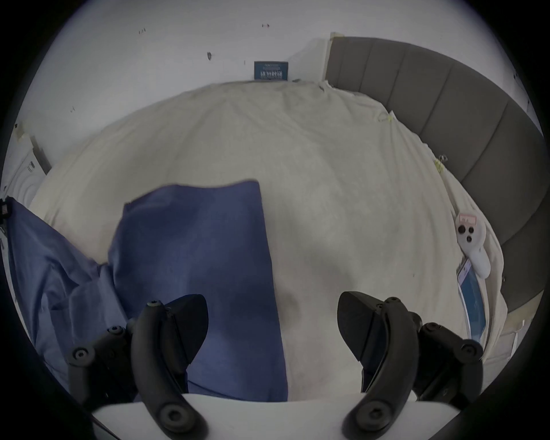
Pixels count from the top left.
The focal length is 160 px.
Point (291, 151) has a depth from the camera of 21 cm.
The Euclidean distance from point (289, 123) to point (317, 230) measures 21 cm.
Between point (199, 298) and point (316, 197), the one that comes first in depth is point (199, 298).
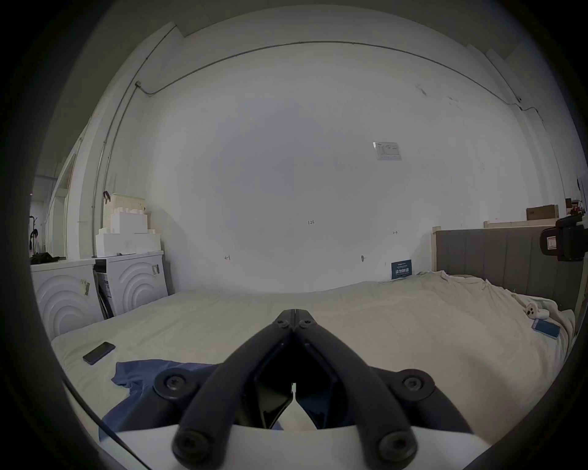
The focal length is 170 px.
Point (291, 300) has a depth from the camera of 96 cm.
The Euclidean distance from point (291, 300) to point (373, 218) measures 79 cm.
